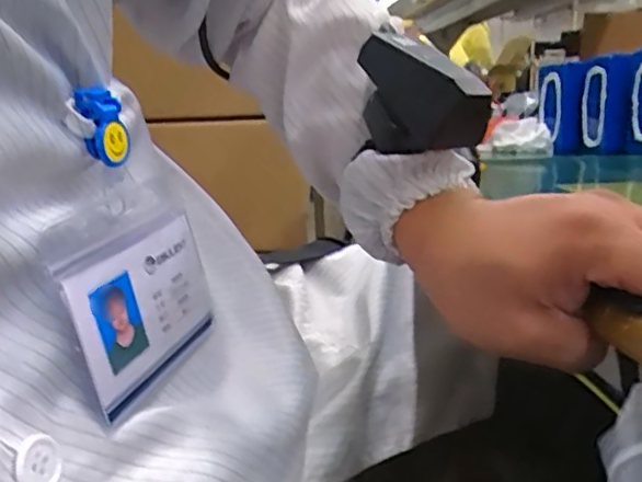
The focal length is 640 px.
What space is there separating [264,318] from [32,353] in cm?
16.1

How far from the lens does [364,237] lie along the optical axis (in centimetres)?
33.0

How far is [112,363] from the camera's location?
9.79 inches

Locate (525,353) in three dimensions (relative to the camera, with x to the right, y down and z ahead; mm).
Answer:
(86, 47, 269)

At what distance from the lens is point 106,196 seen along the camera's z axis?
0.259 meters

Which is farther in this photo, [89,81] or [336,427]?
[336,427]

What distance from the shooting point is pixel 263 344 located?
1.164 feet

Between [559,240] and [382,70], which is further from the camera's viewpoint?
[382,70]

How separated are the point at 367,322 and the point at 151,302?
0.710 feet

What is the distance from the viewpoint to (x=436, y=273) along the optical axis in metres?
0.287

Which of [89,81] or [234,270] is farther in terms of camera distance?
[234,270]

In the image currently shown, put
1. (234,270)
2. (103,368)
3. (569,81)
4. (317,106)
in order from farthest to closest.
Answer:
(569,81)
(234,270)
(317,106)
(103,368)

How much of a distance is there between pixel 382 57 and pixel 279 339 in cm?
16.4

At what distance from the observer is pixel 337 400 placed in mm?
378

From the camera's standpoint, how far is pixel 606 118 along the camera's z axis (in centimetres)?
101.9

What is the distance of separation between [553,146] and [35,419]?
1.022m

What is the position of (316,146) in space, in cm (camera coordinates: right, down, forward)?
(-0.3, -5.2, 35.1)

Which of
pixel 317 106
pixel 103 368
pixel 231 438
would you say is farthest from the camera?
pixel 317 106

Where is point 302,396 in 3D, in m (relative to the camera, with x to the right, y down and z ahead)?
(-0.010, 0.082, 0.336)

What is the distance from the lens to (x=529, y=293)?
9.95 inches

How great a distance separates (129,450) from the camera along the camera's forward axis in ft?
0.822

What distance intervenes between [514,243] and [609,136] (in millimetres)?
887

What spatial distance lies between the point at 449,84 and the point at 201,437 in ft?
0.608
